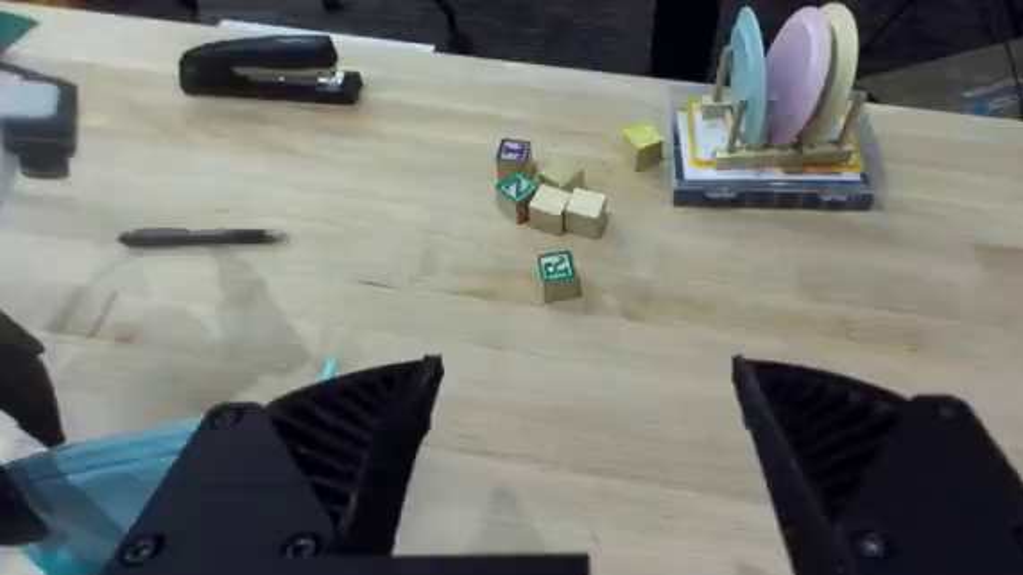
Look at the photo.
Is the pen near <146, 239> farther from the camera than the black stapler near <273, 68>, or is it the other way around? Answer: It's the black stapler.
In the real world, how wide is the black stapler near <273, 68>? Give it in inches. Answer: The black stapler near <273, 68>: about 2.5 in.
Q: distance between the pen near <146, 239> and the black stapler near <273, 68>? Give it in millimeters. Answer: Close to 217 mm.
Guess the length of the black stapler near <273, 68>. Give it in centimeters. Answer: Around 16.3 cm, longest side.
